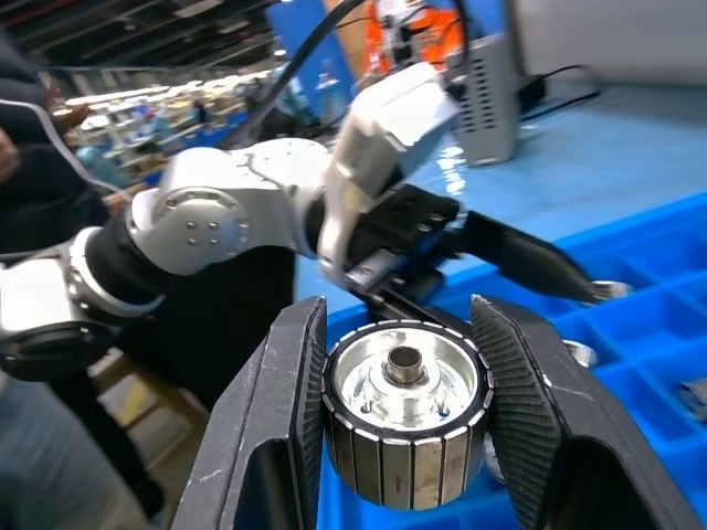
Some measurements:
**Measure the metal roller at pixel [409, 385] to the blue tray at pixel [646, 336], straight line. (Unit: mm) Just the number.**
257

**Jaw opening for the metal roller at pixel [409, 385] in mm? Just the number.**
30

**Find the depth of the blue tray at pixel [646, 336]. (Unit: mm) Just the number.**
268

